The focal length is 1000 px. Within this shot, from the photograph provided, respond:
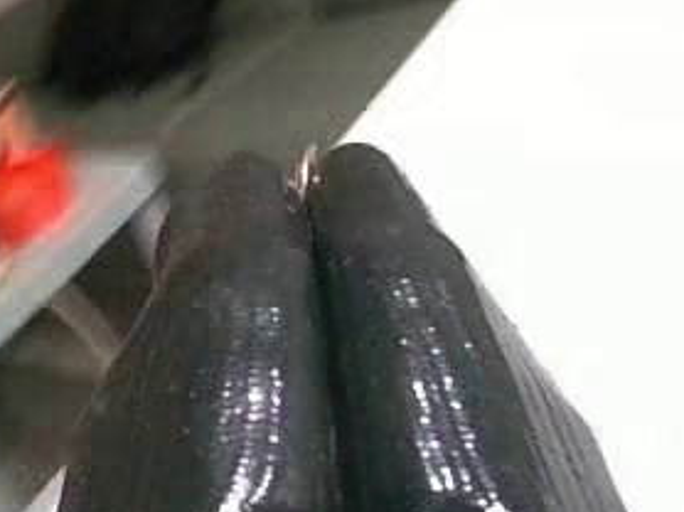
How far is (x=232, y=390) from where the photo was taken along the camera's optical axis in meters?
0.062

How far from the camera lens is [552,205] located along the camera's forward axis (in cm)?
47.2

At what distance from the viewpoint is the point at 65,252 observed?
1.126 m

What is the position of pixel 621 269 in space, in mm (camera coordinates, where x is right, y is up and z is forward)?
(111, -4, 423)

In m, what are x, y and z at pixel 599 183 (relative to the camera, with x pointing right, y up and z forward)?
(0.116, 0.034, 0.473)

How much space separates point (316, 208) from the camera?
8.4 cm

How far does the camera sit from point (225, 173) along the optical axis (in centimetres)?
9.0

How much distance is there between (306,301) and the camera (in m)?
0.071

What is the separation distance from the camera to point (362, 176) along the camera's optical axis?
8.7cm

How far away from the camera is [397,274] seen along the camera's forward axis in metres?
0.071

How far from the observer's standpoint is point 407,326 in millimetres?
68
